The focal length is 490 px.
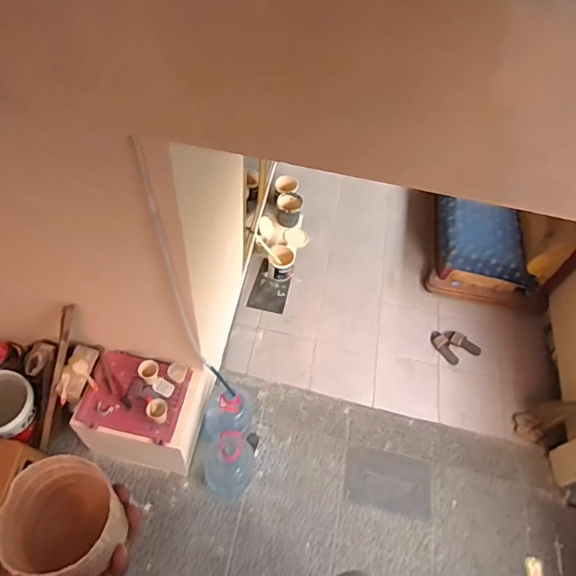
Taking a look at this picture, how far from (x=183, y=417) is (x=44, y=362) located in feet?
2.233

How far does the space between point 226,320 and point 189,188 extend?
92.6 cm

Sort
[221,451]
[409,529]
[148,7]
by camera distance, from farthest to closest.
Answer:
[409,529]
[221,451]
[148,7]

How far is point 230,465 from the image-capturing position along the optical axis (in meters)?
2.146

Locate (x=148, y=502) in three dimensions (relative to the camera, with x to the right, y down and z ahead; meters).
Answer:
(-0.658, 1.006, 2.315)

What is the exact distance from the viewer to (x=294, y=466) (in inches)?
99.18

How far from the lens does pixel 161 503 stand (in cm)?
233.3

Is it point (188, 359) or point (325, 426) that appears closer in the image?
point (188, 359)

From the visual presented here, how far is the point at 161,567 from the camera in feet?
7.138

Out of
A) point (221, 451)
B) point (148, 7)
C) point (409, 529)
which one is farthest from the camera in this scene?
point (409, 529)

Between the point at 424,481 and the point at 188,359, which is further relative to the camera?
the point at 424,481

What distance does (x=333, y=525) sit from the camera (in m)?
2.406

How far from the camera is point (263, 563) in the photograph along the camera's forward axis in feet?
7.451

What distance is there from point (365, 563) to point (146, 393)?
1.279m

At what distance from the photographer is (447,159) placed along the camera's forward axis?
439mm

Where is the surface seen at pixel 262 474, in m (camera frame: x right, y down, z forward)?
(-0.132, 0.924, 2.473)

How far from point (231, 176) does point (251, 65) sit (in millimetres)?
1872

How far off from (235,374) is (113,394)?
909 mm

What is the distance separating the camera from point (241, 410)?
2.409 m

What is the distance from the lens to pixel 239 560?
88.97 inches

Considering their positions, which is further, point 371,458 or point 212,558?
point 371,458

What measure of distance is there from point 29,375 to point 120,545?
2014mm

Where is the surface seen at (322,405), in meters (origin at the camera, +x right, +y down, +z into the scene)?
(0.189, 0.657, 2.789)
